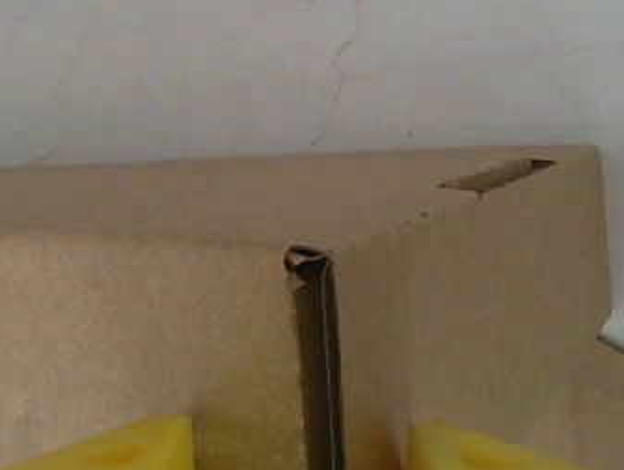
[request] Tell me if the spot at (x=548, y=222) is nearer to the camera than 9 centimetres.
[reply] no
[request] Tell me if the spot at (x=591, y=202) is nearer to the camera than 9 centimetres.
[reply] no
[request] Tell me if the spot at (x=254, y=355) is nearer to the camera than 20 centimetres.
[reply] yes
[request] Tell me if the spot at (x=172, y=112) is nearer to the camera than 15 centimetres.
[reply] no
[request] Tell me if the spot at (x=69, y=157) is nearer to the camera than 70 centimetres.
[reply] yes
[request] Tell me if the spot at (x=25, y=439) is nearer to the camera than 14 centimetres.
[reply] yes
